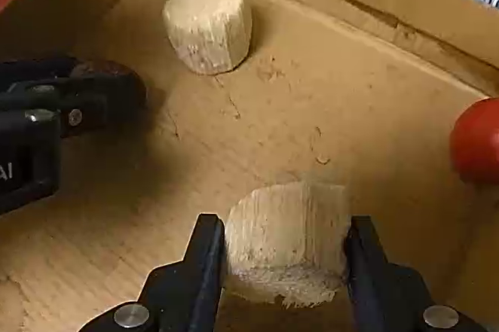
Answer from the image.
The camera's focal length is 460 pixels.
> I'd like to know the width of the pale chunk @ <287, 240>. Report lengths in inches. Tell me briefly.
I'd put it at 1.1 inches.
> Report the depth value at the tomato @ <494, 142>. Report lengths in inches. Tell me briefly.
5.3 inches.
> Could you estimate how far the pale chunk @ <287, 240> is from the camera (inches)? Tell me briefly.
Looks like 4.2 inches.
